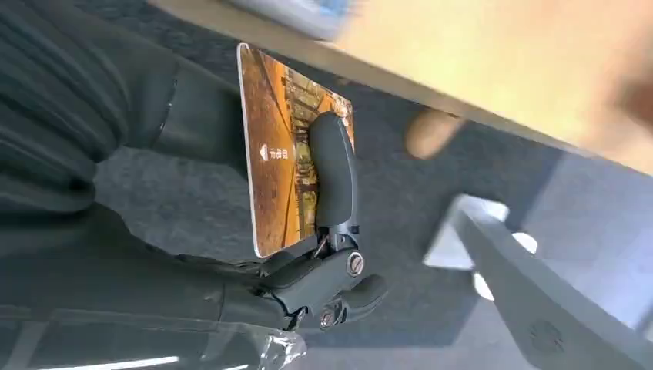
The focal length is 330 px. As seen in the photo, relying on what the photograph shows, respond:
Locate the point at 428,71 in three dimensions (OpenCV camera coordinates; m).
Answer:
(0.067, -0.078, 0.220)

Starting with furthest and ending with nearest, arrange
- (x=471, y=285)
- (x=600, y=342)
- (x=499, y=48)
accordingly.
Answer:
1. (x=471, y=285)
2. (x=600, y=342)
3. (x=499, y=48)

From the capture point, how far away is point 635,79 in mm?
291

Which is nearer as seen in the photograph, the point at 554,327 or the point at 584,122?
the point at 584,122

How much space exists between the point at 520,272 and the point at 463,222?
31.3 cm

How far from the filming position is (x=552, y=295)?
0.911 metres

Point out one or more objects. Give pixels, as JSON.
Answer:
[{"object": "card", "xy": [276, 154]}]

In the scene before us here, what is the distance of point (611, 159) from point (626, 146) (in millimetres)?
18

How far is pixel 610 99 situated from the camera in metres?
0.291

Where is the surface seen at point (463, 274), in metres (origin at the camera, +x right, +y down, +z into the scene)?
(0.629, 0.397, 1.533)

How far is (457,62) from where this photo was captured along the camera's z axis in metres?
0.225

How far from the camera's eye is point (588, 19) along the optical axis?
9.69 inches

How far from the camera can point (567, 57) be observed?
25.5 centimetres

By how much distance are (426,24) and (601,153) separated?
245mm

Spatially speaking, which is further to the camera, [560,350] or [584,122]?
[560,350]

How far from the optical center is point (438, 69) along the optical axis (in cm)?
22.2

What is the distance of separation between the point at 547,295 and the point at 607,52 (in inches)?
33.73

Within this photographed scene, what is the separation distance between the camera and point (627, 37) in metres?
0.266
